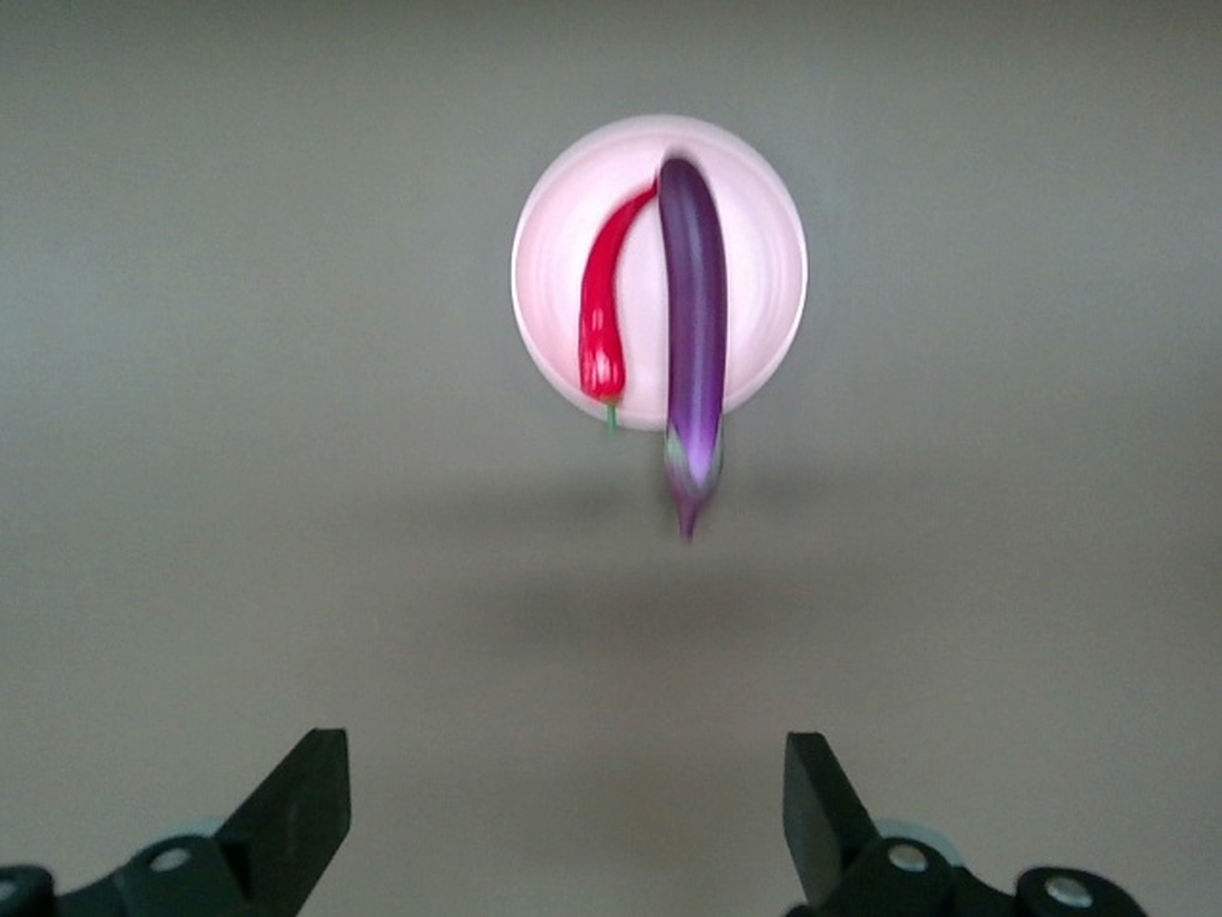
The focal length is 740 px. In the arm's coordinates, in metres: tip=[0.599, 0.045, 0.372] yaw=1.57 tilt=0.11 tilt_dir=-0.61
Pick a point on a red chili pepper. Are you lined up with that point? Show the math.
Red chili pepper: pixel (600, 352)
Spot straight below the gripper: (634, 461)
Error right in the picture ≈ -0.020 m
Error up in the picture ≈ 0.078 m
Picture right, in the arm's axes = (cos(yaw), sin(yaw)) = (cos(1.57), sin(1.57)) = (0.001, 1.000)
Picture up, in the arm's axes = (-sin(yaw), cos(yaw)) = (-1.000, 0.001)
Move = error right × picture right + error up × picture up = -0.020 × (0.001, 1.000) + 0.078 × (-1.000, 0.001) = (-0.078, -0.020) m
Goal = tip + move = (0.599, 0.045) + (-0.078, -0.020) = (0.521, 0.025) m
Distance to move = √((-0.078)² + (-0.020)²) = 0.081 m
Lined up (within 0.02 m)? 0.081 ≥ 0.02, so no
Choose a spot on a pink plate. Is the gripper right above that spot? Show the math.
Pink plate: pixel (613, 161)
Spot straight below the gripper: (634, 461)
Error right in the picture ≈ -0.010 m
Error up in the picture ≈ 0.205 m
Picture right, in the arm's axes = (cos(yaw), sin(yaw)) = (cos(1.57), sin(1.57)) = (0.001, 1.000)
Picture up, in the arm's axes = (-sin(yaw), cos(yaw)) = (-1.000, 0.001)
Move = error right × picture right + error up × picture up = -0.010 × (0.001, 1.000) + 0.205 × (-1.000, 0.001) = (-0.205, -0.010) m
Goal = tip + move = (0.599, 0.045) + (-0.205, -0.010) = (0.394, 0.035) m
Distance to move = √((-0.205)² + (-0.010)²) = 0.205 m
Lined up (within 0.02 m)? 0.205 ≥ 0.02, so no
